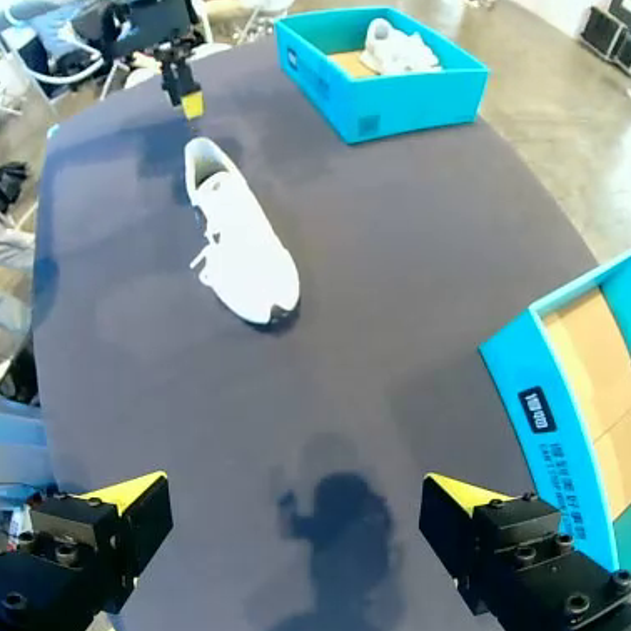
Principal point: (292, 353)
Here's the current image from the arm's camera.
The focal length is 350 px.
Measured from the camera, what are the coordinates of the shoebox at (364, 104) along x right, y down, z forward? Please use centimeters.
(10.9, -40.0, 45.7)

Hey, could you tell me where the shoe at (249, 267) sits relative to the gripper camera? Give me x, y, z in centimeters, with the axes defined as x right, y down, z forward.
(-5.7, -10.0, 40.7)

